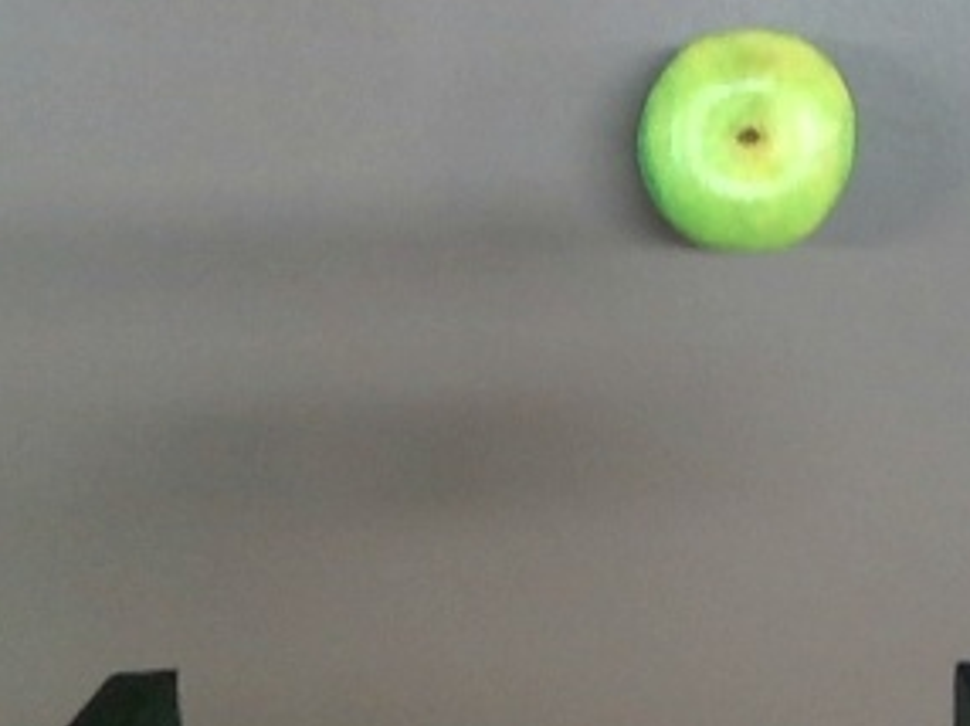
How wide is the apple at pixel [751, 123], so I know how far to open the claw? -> Probably around 3 inches.
